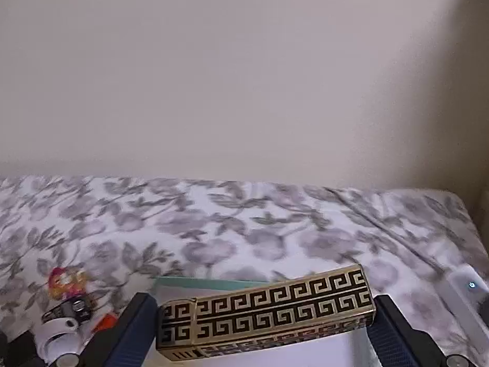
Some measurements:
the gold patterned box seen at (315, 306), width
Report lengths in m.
Roughly 0.023 meters.
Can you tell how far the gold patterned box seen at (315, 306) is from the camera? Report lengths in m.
Roughly 0.106 meters.
